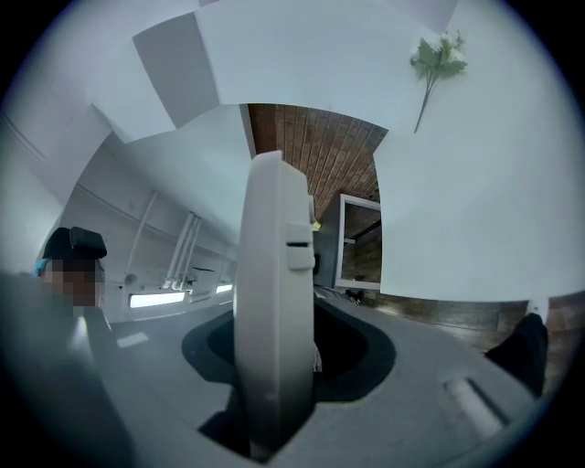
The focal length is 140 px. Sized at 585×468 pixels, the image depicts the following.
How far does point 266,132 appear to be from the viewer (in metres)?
0.712

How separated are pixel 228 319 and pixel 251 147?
0.891 m

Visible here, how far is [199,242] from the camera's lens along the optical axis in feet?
8.782

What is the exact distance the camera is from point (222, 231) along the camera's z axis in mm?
2769

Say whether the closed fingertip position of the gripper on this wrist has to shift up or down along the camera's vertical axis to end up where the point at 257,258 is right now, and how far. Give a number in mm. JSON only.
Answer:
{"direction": "up", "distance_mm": 40}

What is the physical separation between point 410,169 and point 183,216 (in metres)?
2.836

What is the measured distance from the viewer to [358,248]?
2064 mm

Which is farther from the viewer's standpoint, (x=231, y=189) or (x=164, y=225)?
(x=164, y=225)

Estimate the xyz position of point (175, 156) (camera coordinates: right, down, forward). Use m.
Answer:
(-0.886, -0.571, 0.776)

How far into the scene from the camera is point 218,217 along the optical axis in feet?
6.281

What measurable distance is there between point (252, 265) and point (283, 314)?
29 millimetres

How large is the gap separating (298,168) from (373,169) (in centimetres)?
54.1

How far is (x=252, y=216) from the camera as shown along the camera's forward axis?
0.075m

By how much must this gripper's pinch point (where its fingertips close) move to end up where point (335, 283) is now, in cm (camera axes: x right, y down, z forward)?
(30.3, 30.6, 79.1)

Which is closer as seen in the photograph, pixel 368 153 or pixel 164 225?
pixel 368 153

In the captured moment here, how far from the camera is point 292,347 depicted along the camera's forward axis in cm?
6.0

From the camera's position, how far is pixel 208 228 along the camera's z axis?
110.47 inches

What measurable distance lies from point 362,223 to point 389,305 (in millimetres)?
993

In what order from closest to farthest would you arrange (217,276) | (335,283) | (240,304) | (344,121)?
(240,304)
(344,121)
(335,283)
(217,276)

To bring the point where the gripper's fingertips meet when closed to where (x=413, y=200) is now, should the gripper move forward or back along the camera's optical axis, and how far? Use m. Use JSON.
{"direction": "forward", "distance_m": 0.187}

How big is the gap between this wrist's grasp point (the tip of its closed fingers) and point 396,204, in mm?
446

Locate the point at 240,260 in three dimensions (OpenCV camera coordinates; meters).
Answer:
(-0.027, 0.015, 0.068)

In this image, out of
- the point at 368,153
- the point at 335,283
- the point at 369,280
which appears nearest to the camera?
the point at 368,153

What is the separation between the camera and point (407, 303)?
0.884 meters

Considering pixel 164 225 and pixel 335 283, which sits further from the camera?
pixel 164 225

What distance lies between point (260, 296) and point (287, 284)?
15 millimetres

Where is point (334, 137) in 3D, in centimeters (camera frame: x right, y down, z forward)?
(24.1, -54.3, 68.2)
